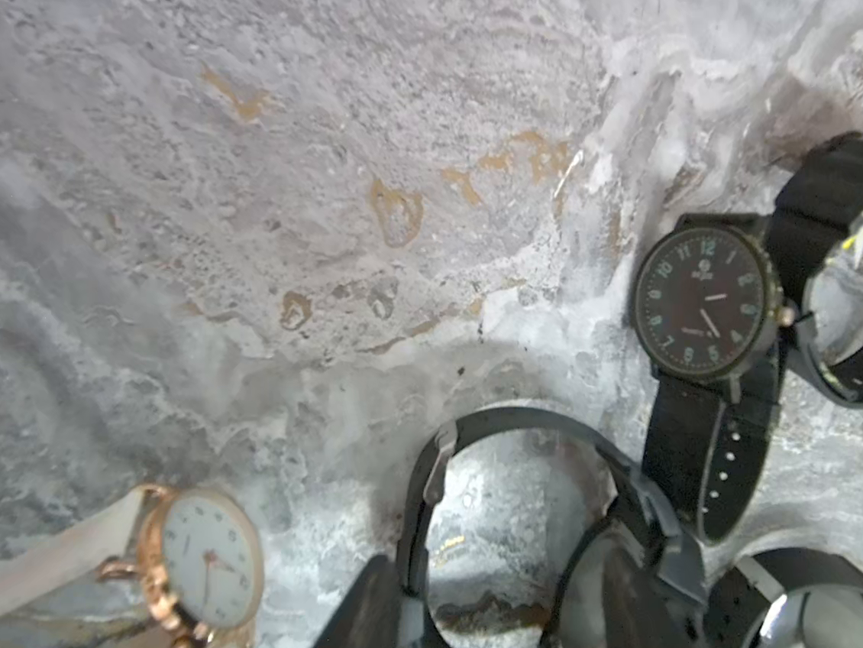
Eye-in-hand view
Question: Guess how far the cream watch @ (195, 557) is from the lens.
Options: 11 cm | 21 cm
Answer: 11 cm

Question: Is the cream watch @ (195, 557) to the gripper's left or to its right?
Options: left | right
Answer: left

